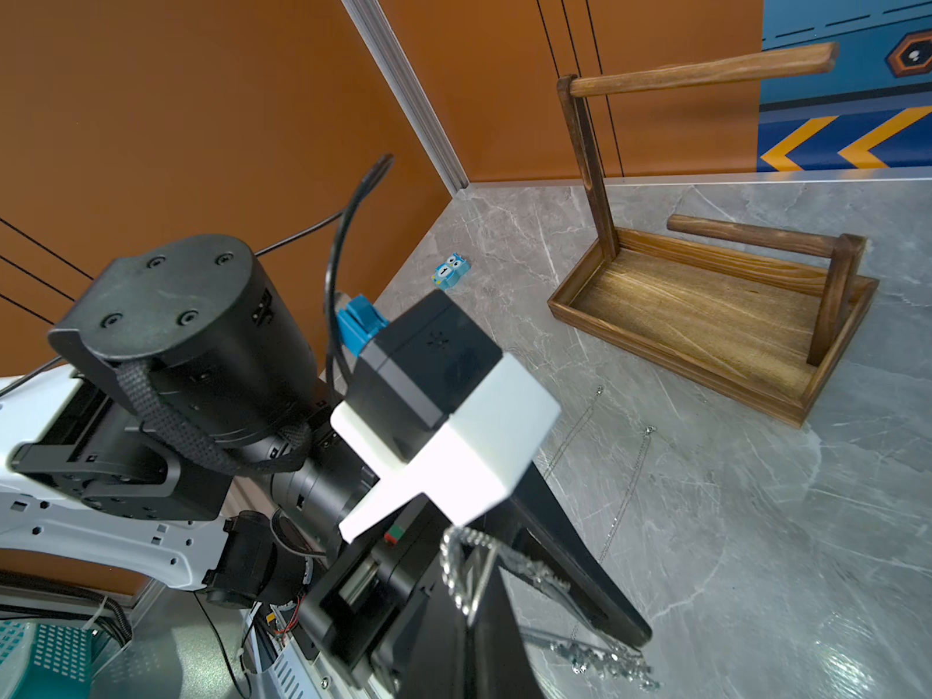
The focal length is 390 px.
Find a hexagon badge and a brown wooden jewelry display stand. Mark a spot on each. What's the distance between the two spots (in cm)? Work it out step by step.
Hexagon badge: pixel (922, 49), depth ~ 40.6 cm
Brown wooden jewelry display stand: pixel (747, 321), depth ~ 44.4 cm
Difference in the image plane ~ 30.3 cm
Depth difference = 44.4 - 40.6 = 3.8 cm
Total distance = sqrt(difference in the image plane**2 + depth difference**2) = sqrt(30.3**2 + 3.8**2) = 30.5 cm
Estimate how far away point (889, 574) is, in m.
0.291
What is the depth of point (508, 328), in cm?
61.7
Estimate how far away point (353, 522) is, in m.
0.136
